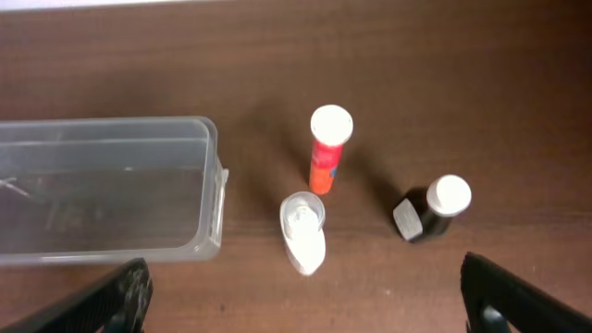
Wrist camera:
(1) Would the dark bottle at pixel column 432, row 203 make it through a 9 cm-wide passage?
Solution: Yes
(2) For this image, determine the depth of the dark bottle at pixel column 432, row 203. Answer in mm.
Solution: The camera is 260 mm from the dark bottle at pixel column 432, row 203.
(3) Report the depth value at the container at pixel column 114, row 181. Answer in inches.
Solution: The camera is 14.7 in from the container at pixel column 114, row 181.
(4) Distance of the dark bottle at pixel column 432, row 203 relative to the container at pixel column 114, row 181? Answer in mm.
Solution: The distance is about 364 mm.
